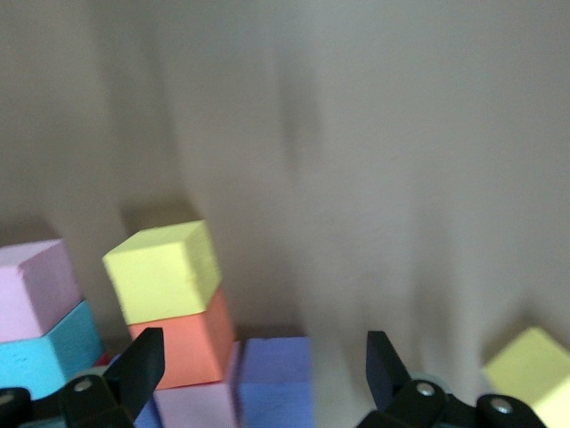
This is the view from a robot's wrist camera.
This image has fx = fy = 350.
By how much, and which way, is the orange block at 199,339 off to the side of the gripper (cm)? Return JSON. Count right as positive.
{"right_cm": -5.9}

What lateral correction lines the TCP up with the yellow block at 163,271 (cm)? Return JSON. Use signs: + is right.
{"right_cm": -8.1}

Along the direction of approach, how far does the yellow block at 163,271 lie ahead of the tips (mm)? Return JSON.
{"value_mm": 90}

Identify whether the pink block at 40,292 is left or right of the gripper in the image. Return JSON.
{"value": "left"}

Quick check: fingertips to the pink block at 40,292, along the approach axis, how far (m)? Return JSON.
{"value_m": 0.113}

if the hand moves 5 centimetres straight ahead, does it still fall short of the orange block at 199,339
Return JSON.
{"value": true}

